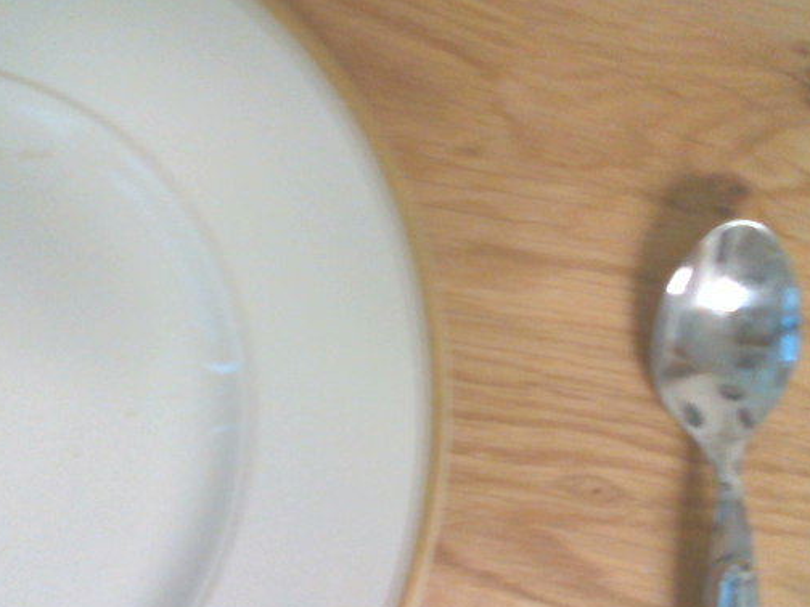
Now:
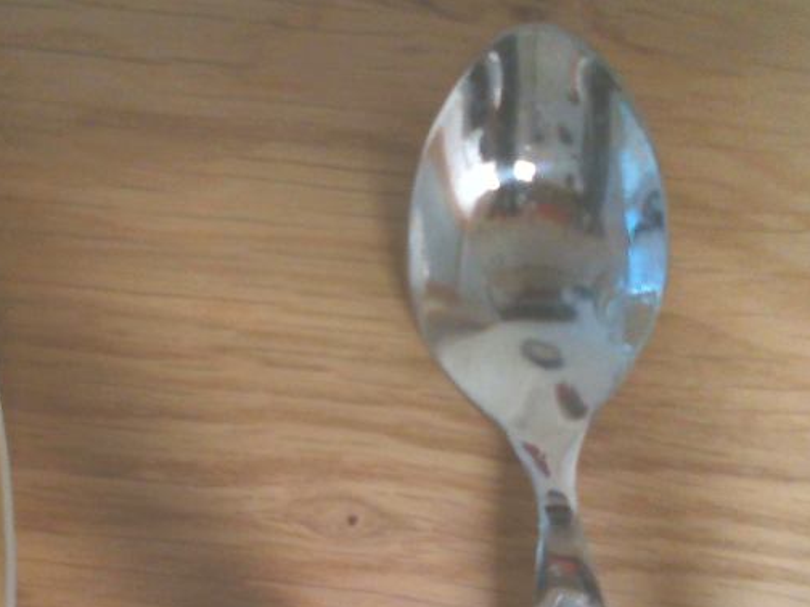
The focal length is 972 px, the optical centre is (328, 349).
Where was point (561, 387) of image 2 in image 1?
[738, 419]
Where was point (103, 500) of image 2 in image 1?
[453, 467]
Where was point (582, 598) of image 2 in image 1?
[739, 542]
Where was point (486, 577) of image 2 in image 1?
[674, 532]
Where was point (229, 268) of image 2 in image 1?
[540, 337]
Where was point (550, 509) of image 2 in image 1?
[721, 491]
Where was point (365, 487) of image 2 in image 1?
[607, 472]
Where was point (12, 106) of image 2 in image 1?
[429, 236]
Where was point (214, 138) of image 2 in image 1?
[540, 263]
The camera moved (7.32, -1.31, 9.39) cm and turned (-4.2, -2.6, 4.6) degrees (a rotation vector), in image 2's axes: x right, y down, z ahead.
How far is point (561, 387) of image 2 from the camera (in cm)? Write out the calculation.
In image 1: (738, 419)
Lens distortion: small
Without the rotation = (738, 419) rotated by (4.2, 2.6, -4.6) degrees = (792, 313)
Parallax in x = 792 − 561 = 231 px
Pixels from centre = 792 − 328 = 464 px
Depth = (focal length × move right − pixels from centre × move ahead) / parallax = (972 × 7.32 − 464 × 9.39) / 231 = (7115.04 − 4356.96) / 231 = 2758.08 / 231 = 11.9 cm
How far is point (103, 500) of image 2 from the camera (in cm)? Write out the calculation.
In image 1: (453, 467)
Lens distortion: small
Without the rotation = (453, 467) rotated by (4.2, 2.6, -4.6) degrees = (503, 384)
Parallax in x = 503 − 103 = 400 px
Pixels from centre = 503 − 328 = 175 px
Depth = (focal length × move right − pixels from centre × move ahead) / parallax = (972 × 7.32 − 175 × 9.39) / 400 = (7115.04 − 1643.25) / 400 = 5471.79 / 400 = 13.7 cm
